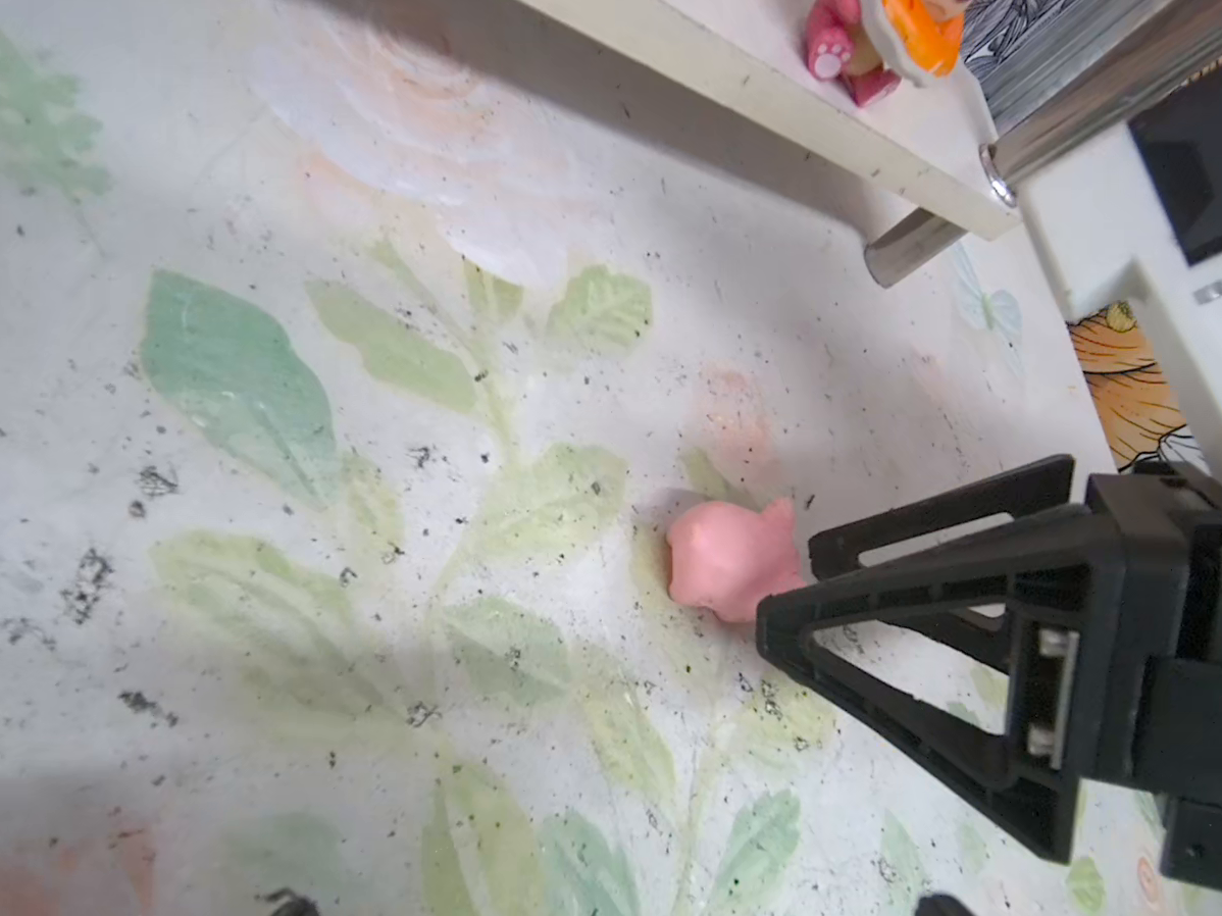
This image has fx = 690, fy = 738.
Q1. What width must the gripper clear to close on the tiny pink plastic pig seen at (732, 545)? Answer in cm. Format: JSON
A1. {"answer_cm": 4.0}

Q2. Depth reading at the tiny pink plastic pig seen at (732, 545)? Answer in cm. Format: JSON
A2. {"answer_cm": 20.2}

